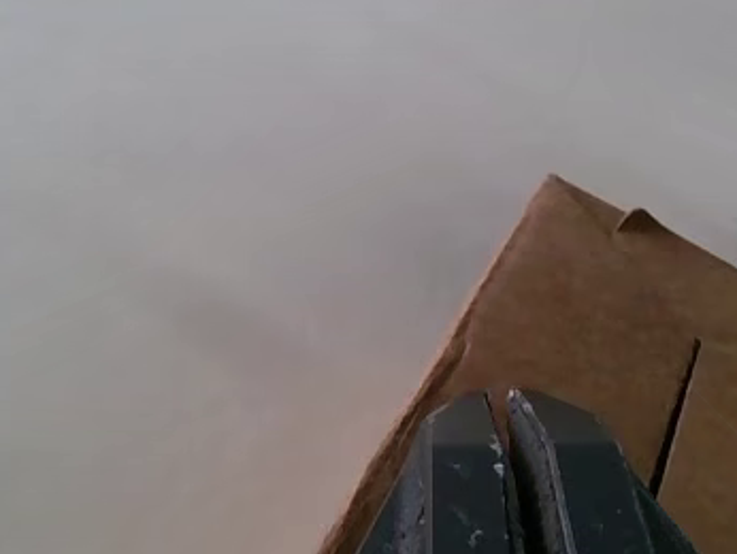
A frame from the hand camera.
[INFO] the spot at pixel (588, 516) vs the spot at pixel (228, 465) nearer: the spot at pixel (588, 516)
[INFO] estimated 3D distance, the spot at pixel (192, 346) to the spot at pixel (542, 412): 98 mm
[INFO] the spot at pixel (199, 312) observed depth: 170 mm
